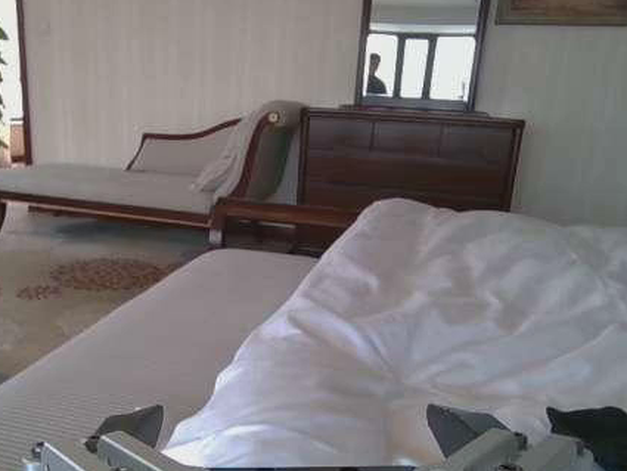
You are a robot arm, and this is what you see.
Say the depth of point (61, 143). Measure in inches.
161.8 in
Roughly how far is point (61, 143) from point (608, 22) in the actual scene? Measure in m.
3.508 m
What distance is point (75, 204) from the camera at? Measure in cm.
341.0 cm
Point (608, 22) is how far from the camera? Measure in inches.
131.5 in
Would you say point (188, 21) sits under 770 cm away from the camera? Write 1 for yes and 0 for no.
1
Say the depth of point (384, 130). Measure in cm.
320.2 cm
